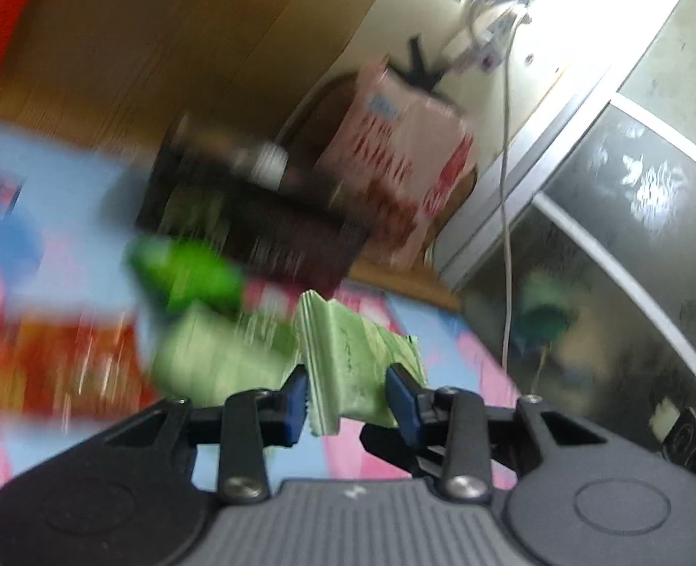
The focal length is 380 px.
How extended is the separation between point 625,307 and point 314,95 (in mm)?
573

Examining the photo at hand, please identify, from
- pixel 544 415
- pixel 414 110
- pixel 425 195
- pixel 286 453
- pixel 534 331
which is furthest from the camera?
pixel 534 331

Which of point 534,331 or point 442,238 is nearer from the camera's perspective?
point 534,331

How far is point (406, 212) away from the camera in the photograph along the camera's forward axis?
476 millimetres

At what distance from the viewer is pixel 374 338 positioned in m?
0.17

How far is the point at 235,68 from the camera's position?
13.95 inches

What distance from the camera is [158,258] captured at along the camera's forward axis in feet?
0.77

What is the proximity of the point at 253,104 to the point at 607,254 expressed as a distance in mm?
590

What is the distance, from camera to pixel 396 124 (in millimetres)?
429

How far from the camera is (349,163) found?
43.3 cm

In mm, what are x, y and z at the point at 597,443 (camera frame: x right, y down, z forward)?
(55, 36, 65)

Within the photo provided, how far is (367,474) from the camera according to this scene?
0.22 m

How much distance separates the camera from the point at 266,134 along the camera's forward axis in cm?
44.6

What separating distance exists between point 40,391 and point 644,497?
0.693 feet

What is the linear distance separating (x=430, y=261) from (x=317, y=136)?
0.36 meters

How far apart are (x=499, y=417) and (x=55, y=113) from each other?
0.46 meters

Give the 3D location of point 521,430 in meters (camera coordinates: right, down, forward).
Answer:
(0.042, 0.036, 0.080)

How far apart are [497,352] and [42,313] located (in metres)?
0.68

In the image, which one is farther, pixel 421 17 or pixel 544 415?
pixel 421 17

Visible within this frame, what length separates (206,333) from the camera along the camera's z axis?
0.681ft

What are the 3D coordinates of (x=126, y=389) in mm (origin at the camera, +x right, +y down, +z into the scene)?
(-108, 52, 158)

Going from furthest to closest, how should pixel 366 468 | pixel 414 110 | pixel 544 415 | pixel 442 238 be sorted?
pixel 442 238 → pixel 414 110 → pixel 366 468 → pixel 544 415

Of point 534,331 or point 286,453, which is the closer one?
point 286,453
